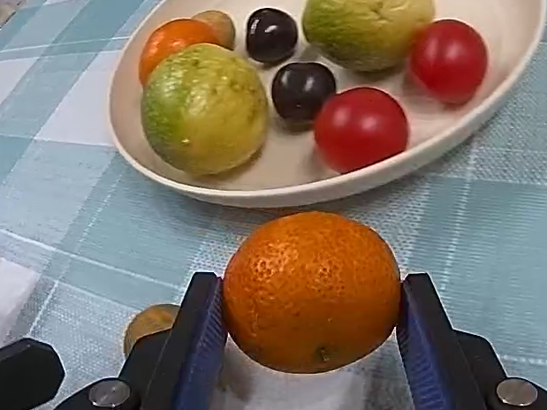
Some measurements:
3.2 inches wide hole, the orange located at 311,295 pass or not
Yes.

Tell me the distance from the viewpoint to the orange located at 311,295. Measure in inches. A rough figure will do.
~4 inches.

